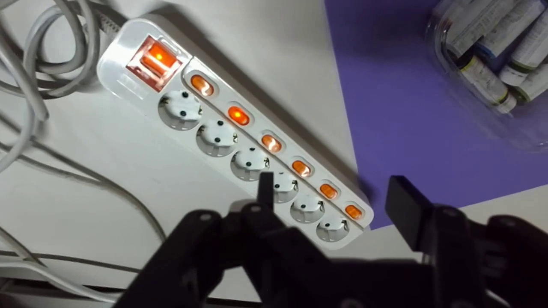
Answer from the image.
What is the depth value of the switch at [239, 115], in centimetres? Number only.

29.1

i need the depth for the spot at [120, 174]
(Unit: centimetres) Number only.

35.7

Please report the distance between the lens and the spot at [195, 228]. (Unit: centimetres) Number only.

10.8

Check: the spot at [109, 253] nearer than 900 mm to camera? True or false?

true

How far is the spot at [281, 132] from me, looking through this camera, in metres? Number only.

0.302

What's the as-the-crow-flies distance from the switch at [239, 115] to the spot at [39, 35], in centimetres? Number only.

18.9

